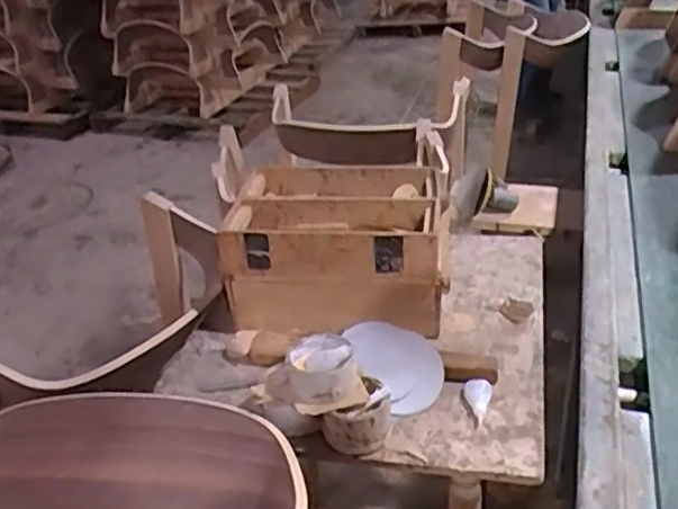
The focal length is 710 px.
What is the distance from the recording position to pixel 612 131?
1686 mm

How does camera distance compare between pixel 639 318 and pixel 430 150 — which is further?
pixel 430 150

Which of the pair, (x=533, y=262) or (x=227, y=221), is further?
(x=533, y=262)

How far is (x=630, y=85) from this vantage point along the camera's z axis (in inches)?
78.40

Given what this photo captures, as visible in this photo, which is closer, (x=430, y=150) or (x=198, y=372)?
(x=198, y=372)

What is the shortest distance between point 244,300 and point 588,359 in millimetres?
508

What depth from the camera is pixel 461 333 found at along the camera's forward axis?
3.524ft

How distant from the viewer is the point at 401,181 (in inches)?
48.66

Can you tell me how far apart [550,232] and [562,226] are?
0.111 feet

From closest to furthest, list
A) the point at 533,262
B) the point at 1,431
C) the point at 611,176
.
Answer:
the point at 1,431 → the point at 533,262 → the point at 611,176

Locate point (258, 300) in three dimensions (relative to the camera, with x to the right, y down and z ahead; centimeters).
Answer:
(-12.5, 7.0, 109.2)

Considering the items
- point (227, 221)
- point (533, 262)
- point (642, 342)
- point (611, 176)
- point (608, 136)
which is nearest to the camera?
point (642, 342)

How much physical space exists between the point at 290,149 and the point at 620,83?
963 millimetres

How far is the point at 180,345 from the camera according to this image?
3.603 feet

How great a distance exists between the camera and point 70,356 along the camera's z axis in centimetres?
221.8

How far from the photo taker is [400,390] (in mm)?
928

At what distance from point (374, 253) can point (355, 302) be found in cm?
9.2

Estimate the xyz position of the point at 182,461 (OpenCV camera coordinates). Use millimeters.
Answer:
(-196, 259, 886)

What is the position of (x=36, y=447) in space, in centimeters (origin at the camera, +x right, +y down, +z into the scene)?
(-37.9, 24.1, 88.4)

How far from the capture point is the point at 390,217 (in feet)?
3.603

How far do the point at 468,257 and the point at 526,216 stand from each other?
408 millimetres

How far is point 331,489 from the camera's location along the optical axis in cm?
154.7

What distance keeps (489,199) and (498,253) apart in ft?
1.160
